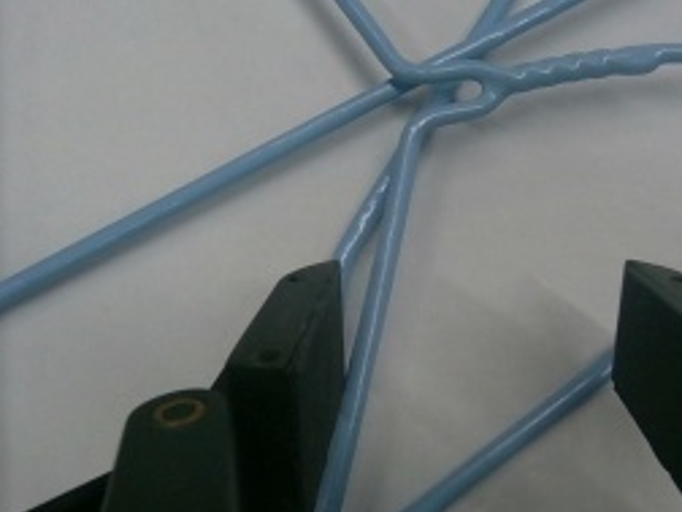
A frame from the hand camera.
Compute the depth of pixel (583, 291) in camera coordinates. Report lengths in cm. 11.7 cm
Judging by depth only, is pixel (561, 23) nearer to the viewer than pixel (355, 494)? no
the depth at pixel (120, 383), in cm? 12.6 cm
